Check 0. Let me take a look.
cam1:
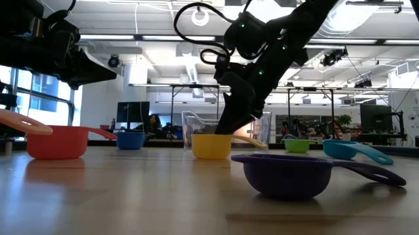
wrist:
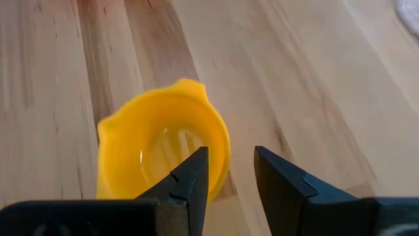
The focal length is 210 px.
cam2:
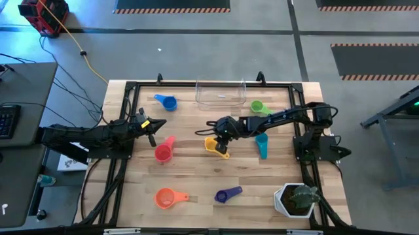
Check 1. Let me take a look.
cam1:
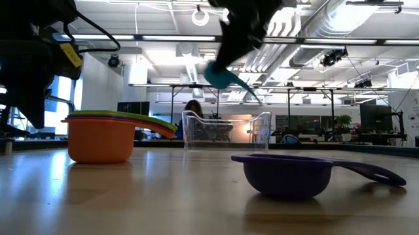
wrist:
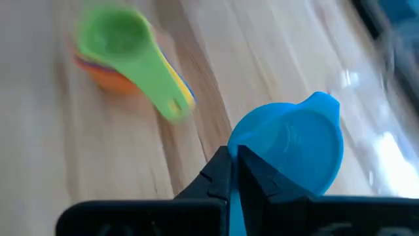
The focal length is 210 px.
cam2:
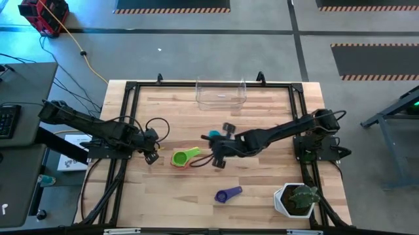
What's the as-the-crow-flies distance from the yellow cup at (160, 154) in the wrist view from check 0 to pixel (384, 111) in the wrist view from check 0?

16.0 cm

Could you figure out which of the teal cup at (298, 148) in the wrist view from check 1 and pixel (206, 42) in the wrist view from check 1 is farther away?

pixel (206, 42) in the wrist view from check 1

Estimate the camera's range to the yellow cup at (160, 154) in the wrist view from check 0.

14.9 cm

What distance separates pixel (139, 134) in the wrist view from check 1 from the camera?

24.3 cm

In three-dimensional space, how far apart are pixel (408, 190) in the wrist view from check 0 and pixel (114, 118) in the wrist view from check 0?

18.5 cm

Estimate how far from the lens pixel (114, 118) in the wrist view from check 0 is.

12.2 cm

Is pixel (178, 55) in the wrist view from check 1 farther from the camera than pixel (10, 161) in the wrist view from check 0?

yep

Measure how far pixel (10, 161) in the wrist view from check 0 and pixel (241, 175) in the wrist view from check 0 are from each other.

17.5 cm

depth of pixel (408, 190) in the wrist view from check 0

13.2 cm

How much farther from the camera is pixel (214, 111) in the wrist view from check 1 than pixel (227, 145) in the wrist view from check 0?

15.5 cm

